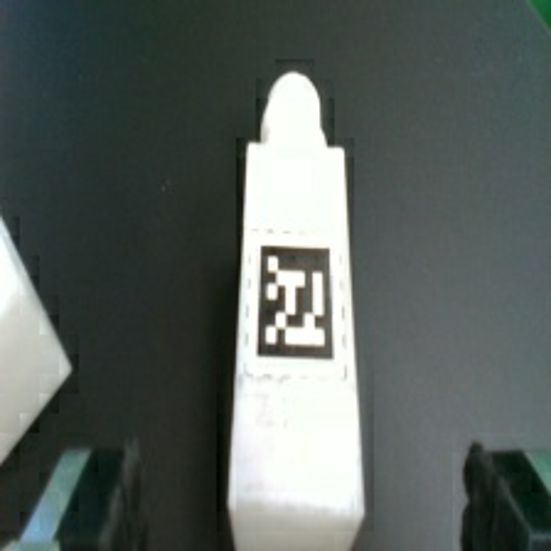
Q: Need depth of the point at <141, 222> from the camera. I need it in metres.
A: 0.148 m
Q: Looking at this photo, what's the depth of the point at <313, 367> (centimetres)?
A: 9.7 cm
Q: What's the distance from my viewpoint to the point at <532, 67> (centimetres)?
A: 18.2 cm
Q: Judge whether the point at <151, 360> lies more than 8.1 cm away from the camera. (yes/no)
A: yes
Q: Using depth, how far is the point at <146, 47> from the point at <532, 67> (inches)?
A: 7.1 in
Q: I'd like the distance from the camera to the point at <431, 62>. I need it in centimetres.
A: 18.1 cm
